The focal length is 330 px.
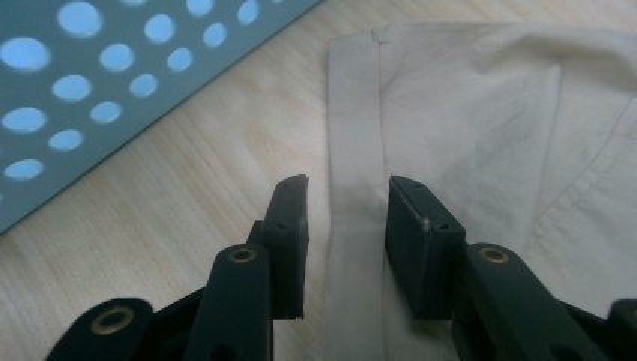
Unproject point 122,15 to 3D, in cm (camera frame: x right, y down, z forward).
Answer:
(-5.1, -4.3, 8.5)

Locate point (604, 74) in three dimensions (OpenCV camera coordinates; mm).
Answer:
(106, -39, 120)

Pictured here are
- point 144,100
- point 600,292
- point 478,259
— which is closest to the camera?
point 478,259

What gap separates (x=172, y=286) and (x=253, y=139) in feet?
0.201

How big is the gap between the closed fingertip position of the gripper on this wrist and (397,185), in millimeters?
25

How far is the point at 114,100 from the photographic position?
0.106 meters

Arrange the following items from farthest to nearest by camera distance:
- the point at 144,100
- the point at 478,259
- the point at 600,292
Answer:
1. the point at 144,100
2. the point at 600,292
3. the point at 478,259

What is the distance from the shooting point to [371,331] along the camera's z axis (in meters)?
0.091

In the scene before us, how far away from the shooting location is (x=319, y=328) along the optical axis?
0.092 meters

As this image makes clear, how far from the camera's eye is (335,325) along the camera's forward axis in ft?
0.300

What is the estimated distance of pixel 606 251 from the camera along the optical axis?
9.8 centimetres

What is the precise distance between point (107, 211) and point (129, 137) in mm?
29

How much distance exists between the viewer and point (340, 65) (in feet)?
0.446

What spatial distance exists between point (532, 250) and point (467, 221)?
21 millimetres

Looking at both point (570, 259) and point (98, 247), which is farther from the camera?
point (98, 247)

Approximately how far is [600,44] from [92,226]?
19.8 cm

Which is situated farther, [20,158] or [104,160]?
[104,160]

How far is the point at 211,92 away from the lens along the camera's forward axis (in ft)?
0.440

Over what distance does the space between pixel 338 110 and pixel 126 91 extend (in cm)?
7.4

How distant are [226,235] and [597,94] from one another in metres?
0.146

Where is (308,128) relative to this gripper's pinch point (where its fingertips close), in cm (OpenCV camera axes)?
(-1.3, -2.7, 1.7)

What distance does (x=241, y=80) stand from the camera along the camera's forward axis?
13.5 centimetres

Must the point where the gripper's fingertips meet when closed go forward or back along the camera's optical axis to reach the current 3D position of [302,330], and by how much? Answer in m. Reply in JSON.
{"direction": "back", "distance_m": 0.019}

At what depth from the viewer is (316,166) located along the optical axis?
0.404 ft

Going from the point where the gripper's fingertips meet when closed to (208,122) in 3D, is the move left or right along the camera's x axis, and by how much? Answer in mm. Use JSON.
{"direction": "left", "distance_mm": 53}

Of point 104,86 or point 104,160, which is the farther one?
point 104,160

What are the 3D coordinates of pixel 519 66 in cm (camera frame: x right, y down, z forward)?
(7.7, -4.4, 12.4)
